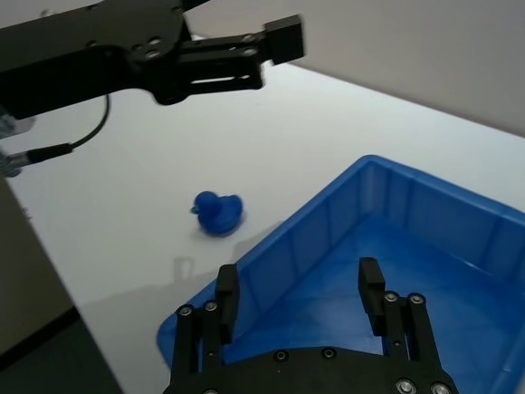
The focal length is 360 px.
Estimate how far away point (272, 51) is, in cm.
17.0
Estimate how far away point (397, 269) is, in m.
0.321
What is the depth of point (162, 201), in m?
0.433
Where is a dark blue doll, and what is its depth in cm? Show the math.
Position in the image: (216, 213)
Edges: (192, 211), (242, 218)
Span in the image = √((242 − 192)² + (218 − 211)²) = 50 px
Actual span ≈ 5.3 cm
Distance = focal length × actual span ÷ span in the image = 360 × 5.3 ÷ 50 = 38.2 cm
